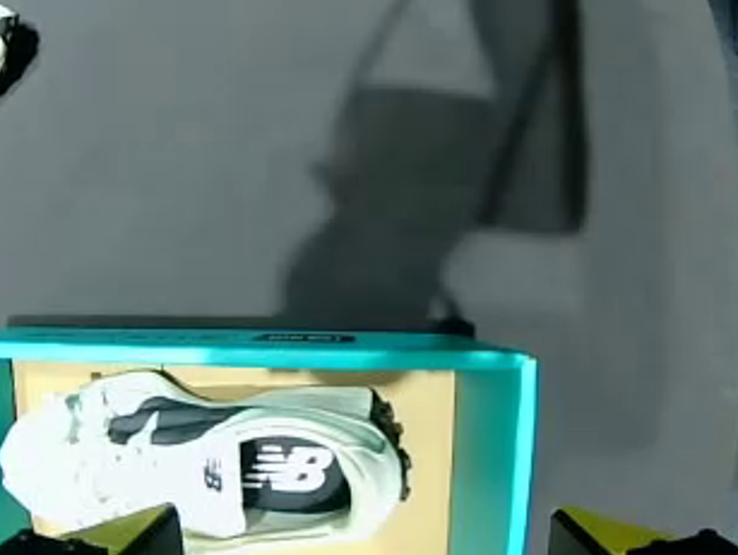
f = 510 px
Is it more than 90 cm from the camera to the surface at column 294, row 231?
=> nope
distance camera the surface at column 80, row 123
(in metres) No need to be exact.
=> 0.36 m
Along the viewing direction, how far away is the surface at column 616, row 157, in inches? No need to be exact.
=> 15 in
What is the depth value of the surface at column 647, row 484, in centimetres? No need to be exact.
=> 36 cm
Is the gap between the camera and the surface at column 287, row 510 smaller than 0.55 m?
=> yep
